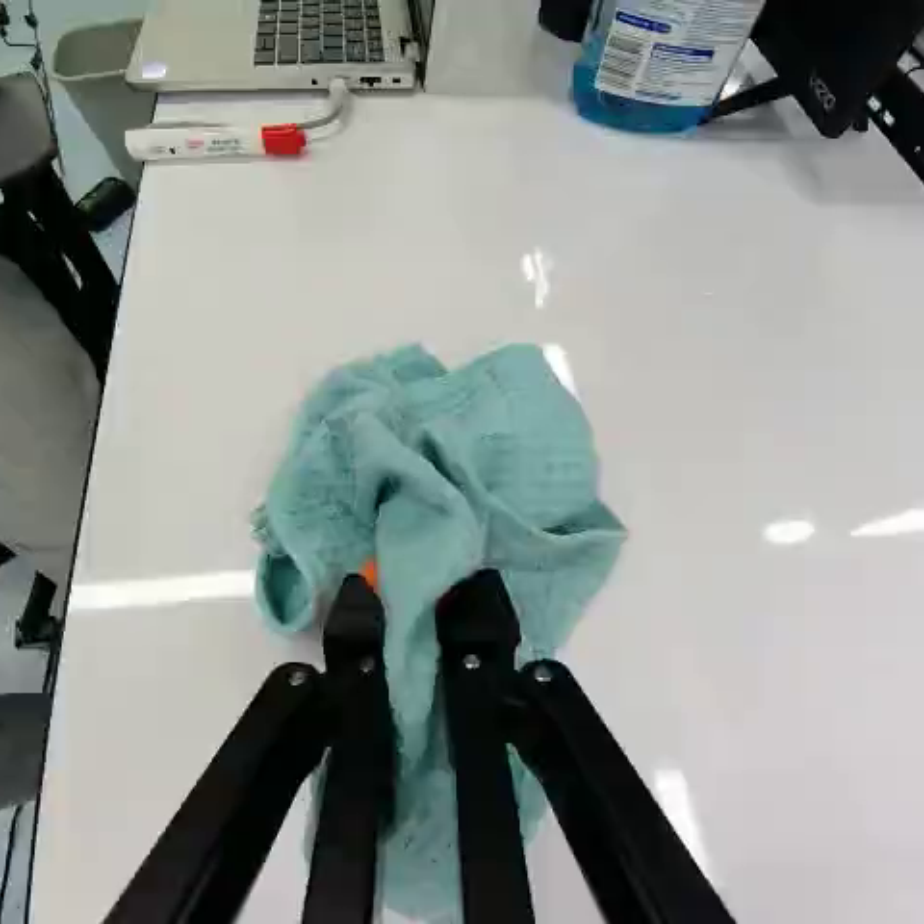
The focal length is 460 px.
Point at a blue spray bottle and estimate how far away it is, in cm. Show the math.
Position in the image: (655, 62)
Edges: (576, 66), (730, 66)
Size in the image = 730 - 576 = 154 px
Real size ≈ 10.5 cm
Distance from the camera = focal length * real size / size in the image = 460 * 10.5 / 154 = 31.4 cm
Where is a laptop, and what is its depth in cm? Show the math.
Position in the image: (197, 43)
Edges: (137, 46), (424, 46)
Size in the image = 424 - 137 = 287 px
Real size ≈ 22.3 cm
Distance from the camera = focal length * real size / size in the image = 460 * 22.3 / 287 = 35.7 cm
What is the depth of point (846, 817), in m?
0.18
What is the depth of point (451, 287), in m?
0.28
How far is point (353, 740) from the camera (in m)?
0.11
